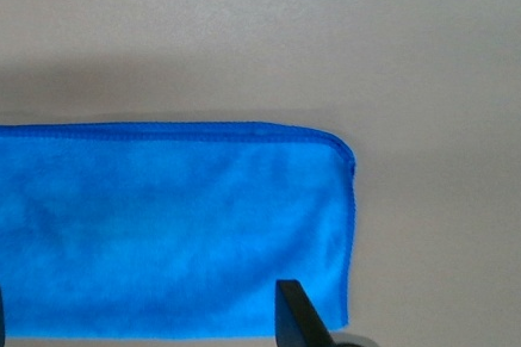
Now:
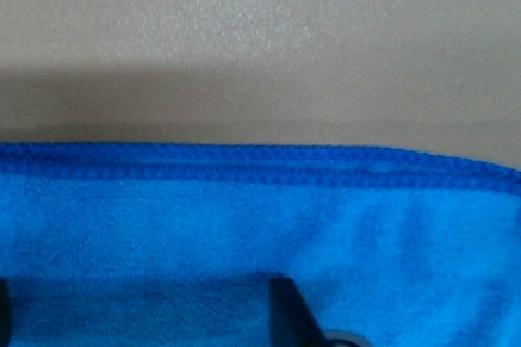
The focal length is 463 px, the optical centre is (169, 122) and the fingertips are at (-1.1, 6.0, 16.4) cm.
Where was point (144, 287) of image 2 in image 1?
[144, 193]
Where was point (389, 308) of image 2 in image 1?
[267, 202]
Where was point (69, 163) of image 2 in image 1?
[107, 133]
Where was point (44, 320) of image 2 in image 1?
[96, 210]
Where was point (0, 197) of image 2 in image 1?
[73, 149]
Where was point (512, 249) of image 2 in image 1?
[329, 173]
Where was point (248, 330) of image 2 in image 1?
[197, 215]
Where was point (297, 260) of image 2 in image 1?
[219, 178]
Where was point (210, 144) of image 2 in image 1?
[175, 122]
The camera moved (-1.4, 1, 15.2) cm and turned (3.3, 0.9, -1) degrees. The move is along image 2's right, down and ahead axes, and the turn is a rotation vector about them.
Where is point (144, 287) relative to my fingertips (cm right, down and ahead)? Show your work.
Match in image 1: (144, 193)
Lens distortion: small
With the camera's turn undone = (144, 193) rotated by (-3.3, -0.9, 1) degrees = (135, 220)
Parallax in y = 220 - 287 = -67 px
Pixels from centre = 220 - 122 = 98 px
Depth = (focal length * move down - pixels from centre * move ahead) / parallax = (463 * 1 - 98 * 15.2) / (-67) = (463 - 1489.6) / (-67) = -1026.6 / (-67) = 15.3 cm
Right of the camera = (x - centre x) * depth / focal length = (144 - 169) * 15.3 / 463 = -0.8 cm
Down from the camera = (y - centre y) * depth / focal length = (287 - 122) * 15.3 / 463 = 5.5 cm
From the fingertips = (right, down, depth) - fingertips = (-0.8, 5.5, 15.3) - (-1.1, 6.0, 16.4) = (0.3, -0.5, -1.1) cm
Is that point where the fingertips would close? yes
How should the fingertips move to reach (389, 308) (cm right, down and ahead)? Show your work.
Match in image 1: (267, 202)
Lens distortion: small
With the camera's turn undone = (267, 202) rotated by (-3.3, -0.9, 1) degrees = (259, 231)
Parallax in x = 259 - 389 = -130 px
Pixels from centre = 259 - 169 = 90 px
Depth = (focal length * move right - pixels from centre * move ahead) / parallax = (463 * (-1.4) - 90 * 15.2) / (-130) = (-648.2 - 1368) / (-130) = -2016.2 / (-130) = 15.5 cm
Right of the camera = (x - centre x) * depth / focal length = (389 - 169) * 15.5 / 463 = 7.4 cm
Down from the camera = (y - centre y) * depth / focal length = (308 - 122) * 15.5 / 463 = 6.2 cm
From the fingertips = (right, down, depth) - fingertips = (7.4, 6.2, 15.5) - (-1.1, 6.0, 16.4) = (8.5, 0.2, -0.9) cm
Is that point where the fingertips would close? no
